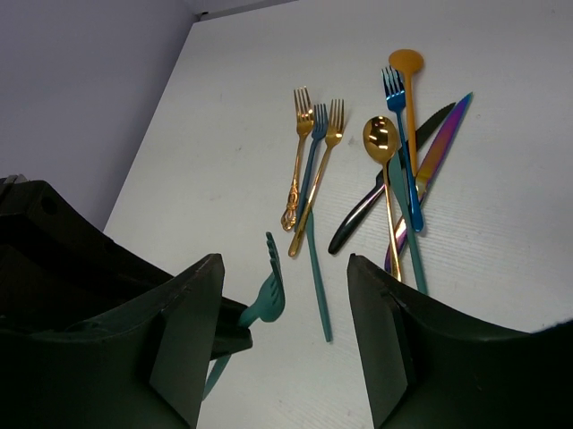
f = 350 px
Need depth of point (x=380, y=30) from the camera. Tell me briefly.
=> It's 478 millimeters away.
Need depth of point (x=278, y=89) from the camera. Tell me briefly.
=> It's 551 millimeters away.
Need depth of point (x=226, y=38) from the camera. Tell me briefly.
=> It's 679 millimeters away.
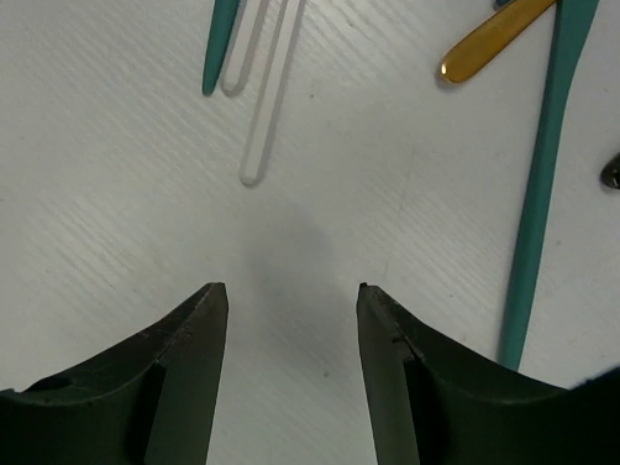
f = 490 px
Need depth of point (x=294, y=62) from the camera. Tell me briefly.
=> It's 161 millimeters away.
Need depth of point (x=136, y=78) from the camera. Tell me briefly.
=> It's 157 millimeters away.
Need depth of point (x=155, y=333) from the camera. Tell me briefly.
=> It's 100 millimeters away.
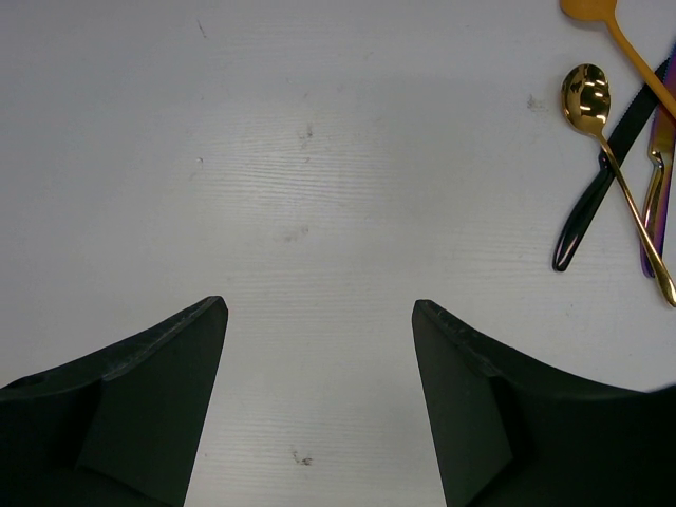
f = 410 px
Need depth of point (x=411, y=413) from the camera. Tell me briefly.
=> It's 339 millimeters away.
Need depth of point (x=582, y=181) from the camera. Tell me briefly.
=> It's 342 millimeters away.
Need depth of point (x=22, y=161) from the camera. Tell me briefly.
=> It's 359 millimeters away.
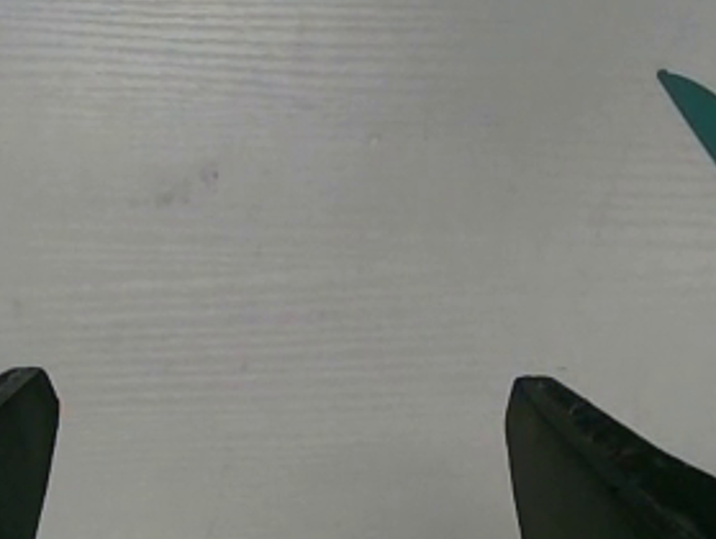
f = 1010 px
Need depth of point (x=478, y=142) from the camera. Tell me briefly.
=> It's 321 millimeters away.
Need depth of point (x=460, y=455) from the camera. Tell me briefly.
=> It's 324 millimeters away.
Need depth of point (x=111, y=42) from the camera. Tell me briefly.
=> It's 319 millimeters away.
